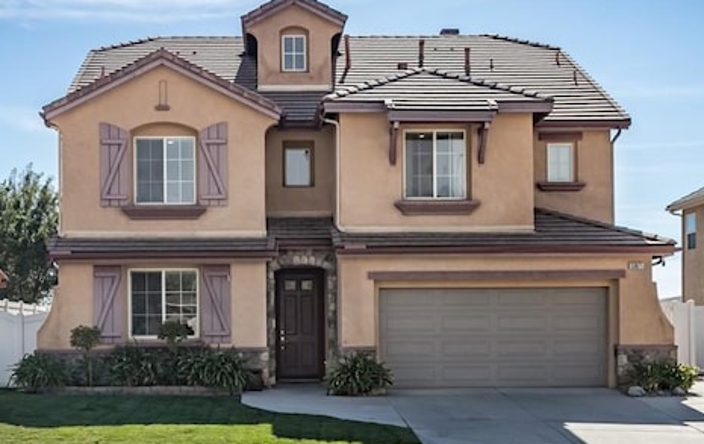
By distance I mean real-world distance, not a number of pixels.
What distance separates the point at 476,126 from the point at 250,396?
746cm

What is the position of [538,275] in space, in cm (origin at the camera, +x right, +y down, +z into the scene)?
(397, 113, 1974)

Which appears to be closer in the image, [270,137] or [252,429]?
[252,429]

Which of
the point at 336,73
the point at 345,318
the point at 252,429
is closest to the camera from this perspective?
the point at 252,429

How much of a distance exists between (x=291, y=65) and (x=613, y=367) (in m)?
10.4

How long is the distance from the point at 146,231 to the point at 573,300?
30.7ft

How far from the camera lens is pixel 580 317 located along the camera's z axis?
20.1m

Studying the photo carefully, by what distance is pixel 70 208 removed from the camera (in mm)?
19639

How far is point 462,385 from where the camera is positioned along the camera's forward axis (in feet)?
64.5

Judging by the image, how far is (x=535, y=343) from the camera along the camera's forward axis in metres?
19.9

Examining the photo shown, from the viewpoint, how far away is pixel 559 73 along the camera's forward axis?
24341mm

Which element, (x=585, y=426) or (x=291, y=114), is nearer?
(x=585, y=426)

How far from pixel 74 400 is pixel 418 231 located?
310 inches

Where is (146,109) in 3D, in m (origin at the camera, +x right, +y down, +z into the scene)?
(-4.46, -2.43, 19.85)

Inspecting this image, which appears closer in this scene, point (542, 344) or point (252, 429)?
point (252, 429)

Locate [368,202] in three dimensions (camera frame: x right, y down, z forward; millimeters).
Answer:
(358, -425, 19892)

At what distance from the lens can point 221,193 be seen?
65.0 ft

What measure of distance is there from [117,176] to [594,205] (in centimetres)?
1123

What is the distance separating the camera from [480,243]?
19.5m

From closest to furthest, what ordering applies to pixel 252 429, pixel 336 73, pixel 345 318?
1. pixel 252 429
2. pixel 345 318
3. pixel 336 73

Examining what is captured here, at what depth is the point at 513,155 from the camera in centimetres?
2027

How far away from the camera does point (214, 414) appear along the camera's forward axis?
1594cm

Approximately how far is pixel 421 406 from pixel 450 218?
14.9 feet
